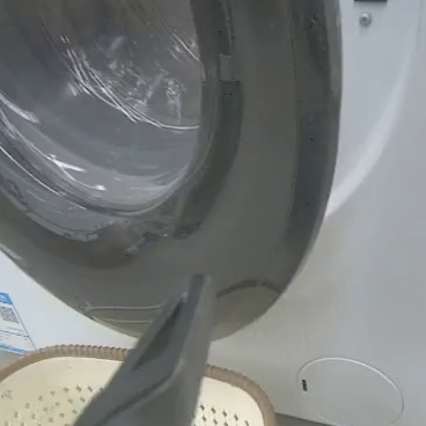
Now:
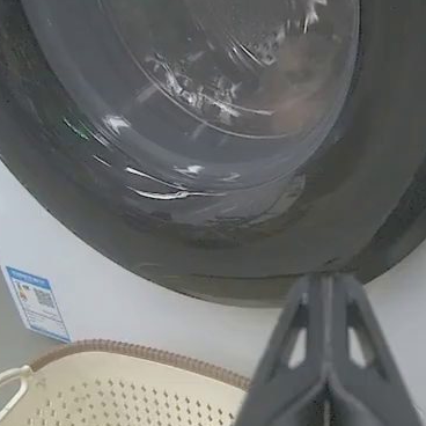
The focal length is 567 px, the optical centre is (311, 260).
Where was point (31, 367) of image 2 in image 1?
out of view
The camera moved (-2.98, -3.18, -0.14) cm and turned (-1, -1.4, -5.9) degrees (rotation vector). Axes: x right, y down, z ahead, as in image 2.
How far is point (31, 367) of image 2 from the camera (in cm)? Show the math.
In image 1: out of view, so can't triangulate
Depth by eye ~ 56.7 cm
